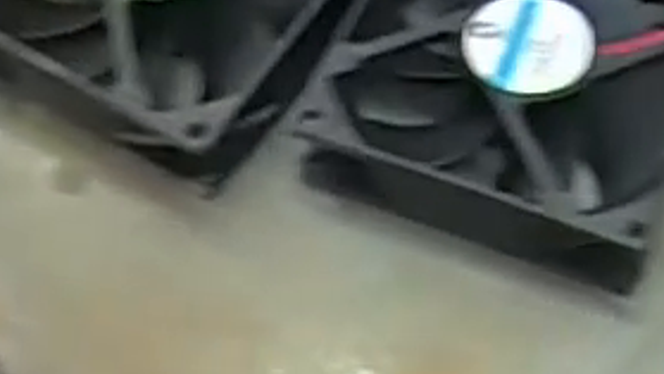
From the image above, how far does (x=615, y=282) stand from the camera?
0.328 metres

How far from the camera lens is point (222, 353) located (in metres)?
0.324

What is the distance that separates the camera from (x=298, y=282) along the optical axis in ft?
1.093

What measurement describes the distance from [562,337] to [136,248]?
4.27 inches

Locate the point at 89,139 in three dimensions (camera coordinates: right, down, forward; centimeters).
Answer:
(-6.3, -1.2, 36.1)

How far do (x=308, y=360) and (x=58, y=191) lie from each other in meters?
0.084

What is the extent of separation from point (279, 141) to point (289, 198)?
16mm

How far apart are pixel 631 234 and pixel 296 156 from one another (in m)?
0.092

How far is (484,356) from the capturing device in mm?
321

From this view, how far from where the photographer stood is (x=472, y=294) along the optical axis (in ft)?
1.084

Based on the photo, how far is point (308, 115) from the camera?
0.331 metres

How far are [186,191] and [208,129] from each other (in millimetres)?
26

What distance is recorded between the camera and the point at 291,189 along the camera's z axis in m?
0.348

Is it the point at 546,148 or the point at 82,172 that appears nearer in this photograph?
the point at 546,148

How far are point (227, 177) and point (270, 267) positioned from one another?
2.9 centimetres

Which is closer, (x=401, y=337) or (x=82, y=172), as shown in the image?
(x=401, y=337)

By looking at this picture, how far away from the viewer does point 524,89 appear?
331 millimetres

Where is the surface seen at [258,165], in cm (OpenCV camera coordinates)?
(-1.9, -0.5, 35.2)

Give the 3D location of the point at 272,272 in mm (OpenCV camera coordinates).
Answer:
(-14, 21, 335)

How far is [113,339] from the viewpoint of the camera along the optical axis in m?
0.334
